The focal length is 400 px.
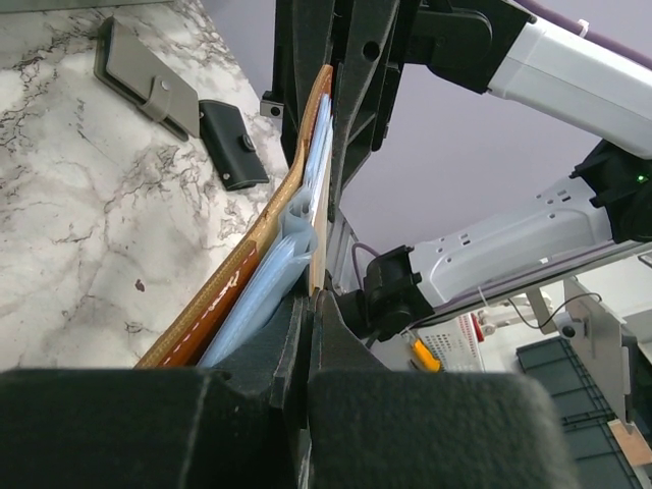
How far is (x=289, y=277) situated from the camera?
0.105 m

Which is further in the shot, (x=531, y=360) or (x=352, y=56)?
(x=531, y=360)

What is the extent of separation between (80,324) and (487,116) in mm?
640

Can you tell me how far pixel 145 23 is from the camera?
0.435 metres

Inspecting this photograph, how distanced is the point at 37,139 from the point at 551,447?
0.325 m

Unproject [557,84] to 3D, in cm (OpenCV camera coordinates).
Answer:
(16.8, -12.2, 29.1)

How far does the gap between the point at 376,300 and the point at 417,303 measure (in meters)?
0.045

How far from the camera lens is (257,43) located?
64.3 cm

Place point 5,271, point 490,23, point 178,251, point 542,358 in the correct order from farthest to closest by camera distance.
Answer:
point 542,358 > point 178,251 > point 490,23 > point 5,271

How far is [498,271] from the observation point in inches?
16.72

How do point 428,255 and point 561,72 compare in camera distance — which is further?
point 428,255

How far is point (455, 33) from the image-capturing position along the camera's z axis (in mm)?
255

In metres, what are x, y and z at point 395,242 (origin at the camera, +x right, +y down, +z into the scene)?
(0.132, -0.013, 0.800)

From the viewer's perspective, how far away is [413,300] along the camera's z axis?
1.459ft

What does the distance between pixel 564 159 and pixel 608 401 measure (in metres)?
0.443

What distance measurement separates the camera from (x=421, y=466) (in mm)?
29

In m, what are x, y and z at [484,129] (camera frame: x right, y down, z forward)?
(0.259, -0.200, 0.665)

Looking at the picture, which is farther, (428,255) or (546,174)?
(546,174)

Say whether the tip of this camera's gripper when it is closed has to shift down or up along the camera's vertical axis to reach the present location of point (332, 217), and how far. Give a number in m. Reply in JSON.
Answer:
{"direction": "up", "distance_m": 0.034}

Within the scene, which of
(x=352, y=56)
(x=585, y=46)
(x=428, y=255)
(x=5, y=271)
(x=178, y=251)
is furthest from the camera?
(x=428, y=255)

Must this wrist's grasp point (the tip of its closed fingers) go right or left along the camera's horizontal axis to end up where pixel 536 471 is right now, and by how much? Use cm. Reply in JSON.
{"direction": "right", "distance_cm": 2.2}

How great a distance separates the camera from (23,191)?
0.240 m

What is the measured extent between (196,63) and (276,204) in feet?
1.581

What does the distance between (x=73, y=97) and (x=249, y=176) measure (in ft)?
0.643

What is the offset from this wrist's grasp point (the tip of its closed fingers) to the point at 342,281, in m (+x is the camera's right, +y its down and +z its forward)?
(0.029, 0.035, 0.514)

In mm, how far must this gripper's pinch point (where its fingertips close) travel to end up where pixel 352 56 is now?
115

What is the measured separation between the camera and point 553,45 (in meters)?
0.271
